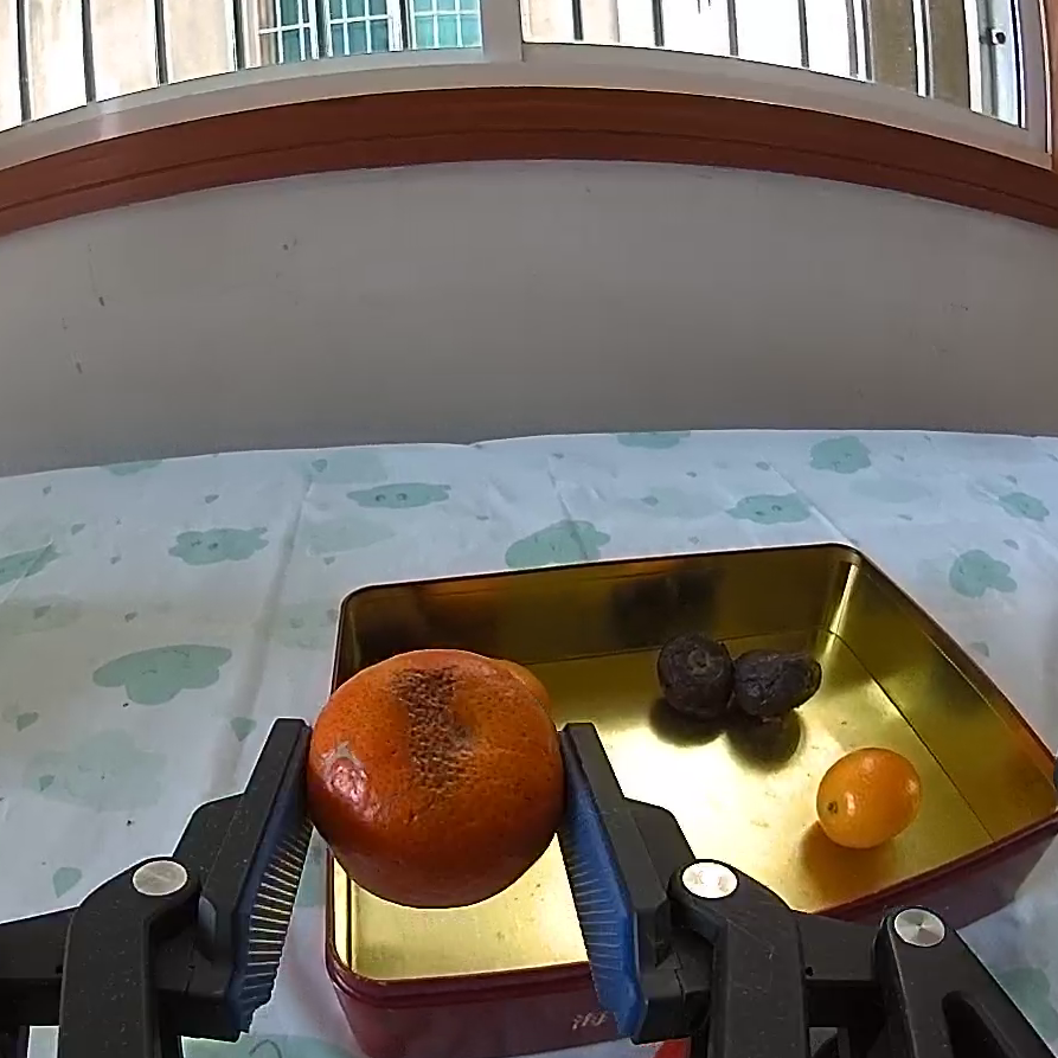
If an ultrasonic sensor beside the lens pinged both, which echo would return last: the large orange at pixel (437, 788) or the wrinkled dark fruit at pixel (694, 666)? the wrinkled dark fruit
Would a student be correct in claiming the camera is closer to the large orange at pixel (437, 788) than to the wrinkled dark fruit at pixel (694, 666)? yes
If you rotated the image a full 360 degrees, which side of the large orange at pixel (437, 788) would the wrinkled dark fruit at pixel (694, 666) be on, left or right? right
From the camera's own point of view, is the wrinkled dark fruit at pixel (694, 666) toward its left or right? right
